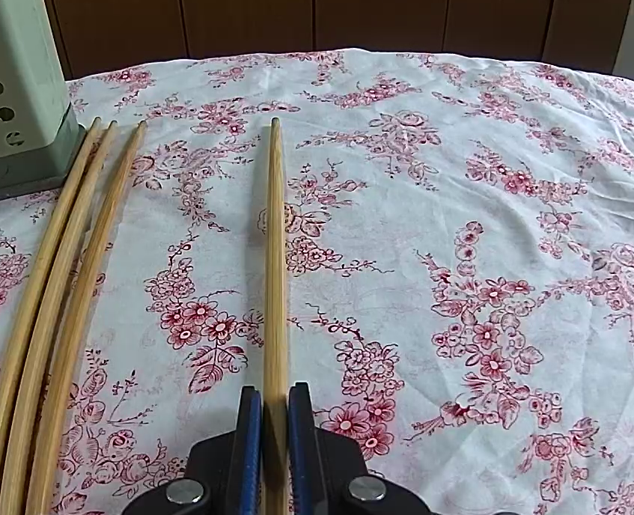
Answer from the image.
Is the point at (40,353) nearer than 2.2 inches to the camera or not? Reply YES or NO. NO
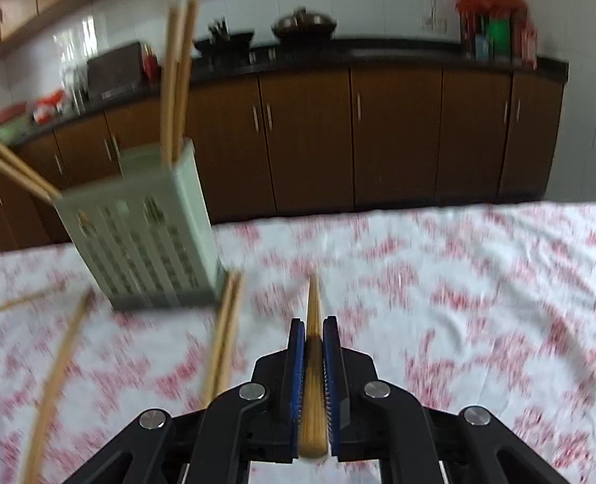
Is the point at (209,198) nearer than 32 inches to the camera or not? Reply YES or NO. NO
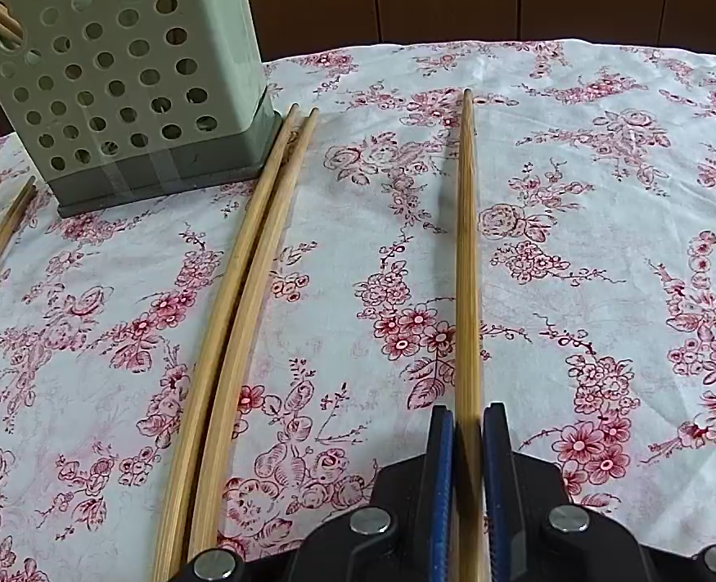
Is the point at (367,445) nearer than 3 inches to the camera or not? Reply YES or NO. NO
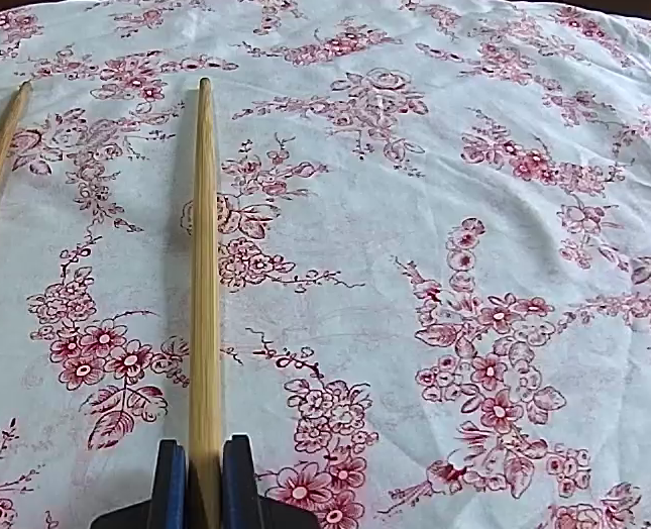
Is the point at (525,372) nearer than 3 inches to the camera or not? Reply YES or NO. NO
